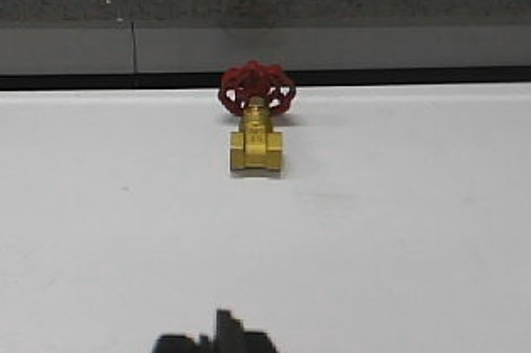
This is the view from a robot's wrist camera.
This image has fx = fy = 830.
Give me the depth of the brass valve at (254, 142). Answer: 53.4 centimetres
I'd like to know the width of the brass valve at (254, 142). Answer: 3.3 centimetres
